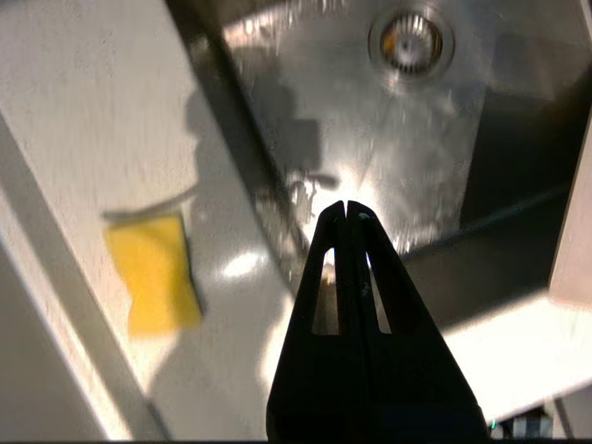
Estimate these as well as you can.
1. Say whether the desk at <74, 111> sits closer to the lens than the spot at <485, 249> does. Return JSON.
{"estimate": true}
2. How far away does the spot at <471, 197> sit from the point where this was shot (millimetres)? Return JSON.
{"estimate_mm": 542}
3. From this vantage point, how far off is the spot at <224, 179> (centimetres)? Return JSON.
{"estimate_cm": 34}
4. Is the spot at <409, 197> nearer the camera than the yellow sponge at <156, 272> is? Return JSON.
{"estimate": false}
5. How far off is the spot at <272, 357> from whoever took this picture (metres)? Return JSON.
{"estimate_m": 0.35}
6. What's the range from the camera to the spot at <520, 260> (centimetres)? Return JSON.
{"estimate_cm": 41}
